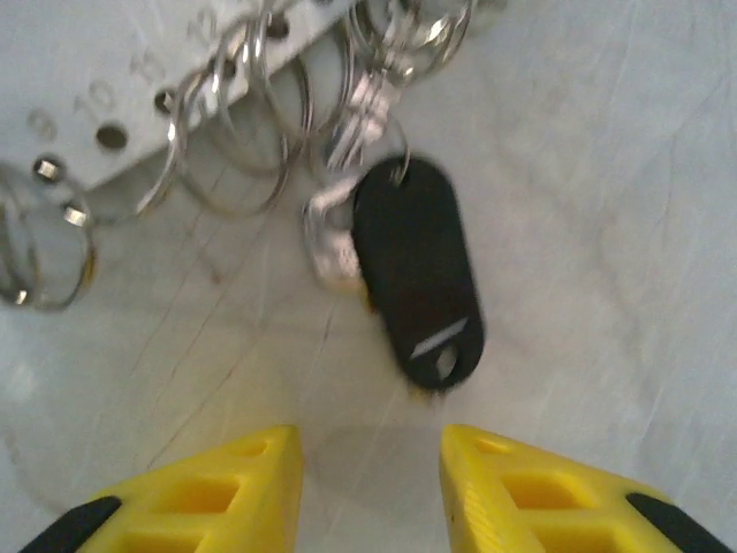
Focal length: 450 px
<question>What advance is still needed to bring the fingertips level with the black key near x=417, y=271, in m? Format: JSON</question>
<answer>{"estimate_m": 0.011}</answer>
